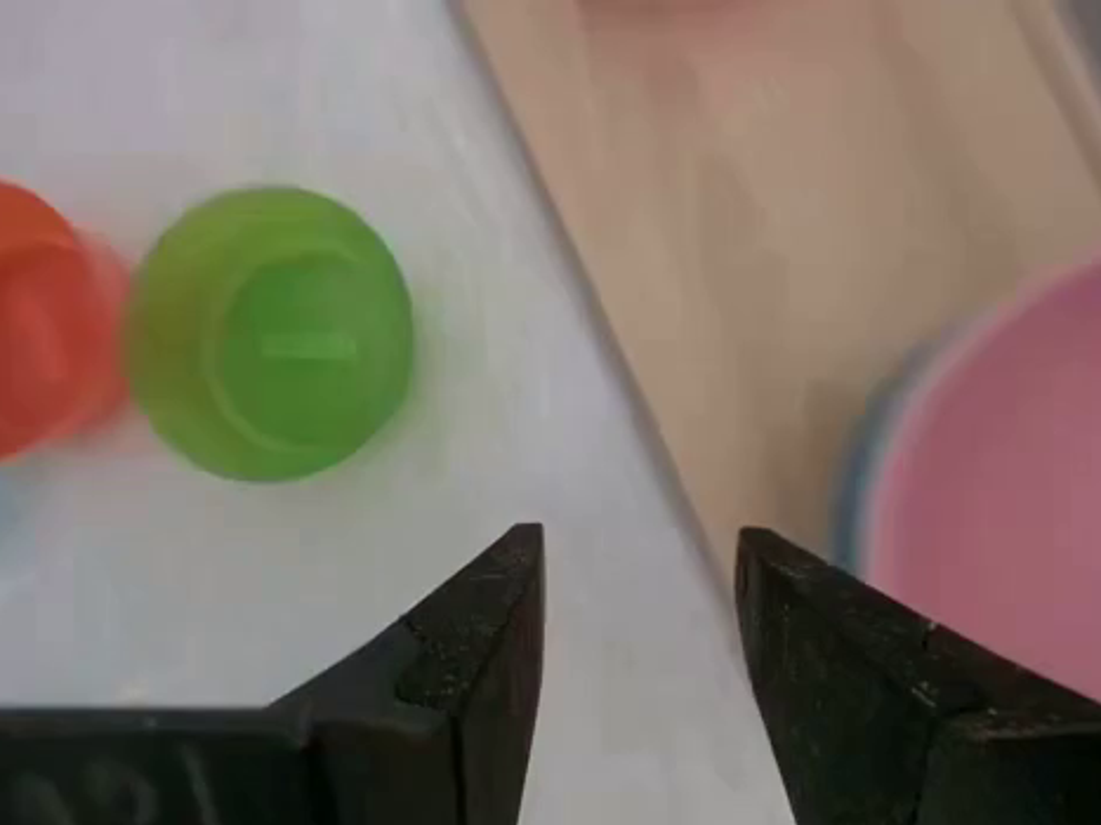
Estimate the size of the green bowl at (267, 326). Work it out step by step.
Real span ≈ 13.1 cm
Opposite edges: (268, 189), (268, 479)
Span in pixels = 479 − 189 = 290 px
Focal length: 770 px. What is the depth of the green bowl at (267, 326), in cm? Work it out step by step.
Depth = focal length × real span / span in pixels = 770 × 13.1 / 290 = 34.8 cm
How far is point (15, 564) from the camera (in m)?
0.35
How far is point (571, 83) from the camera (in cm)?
30.7
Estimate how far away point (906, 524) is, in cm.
20.0
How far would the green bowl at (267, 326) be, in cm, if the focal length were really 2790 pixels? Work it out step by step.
Depth = focal length × real span / span in pixels = 2790 × 13.1 / 290 = 126.0 cm
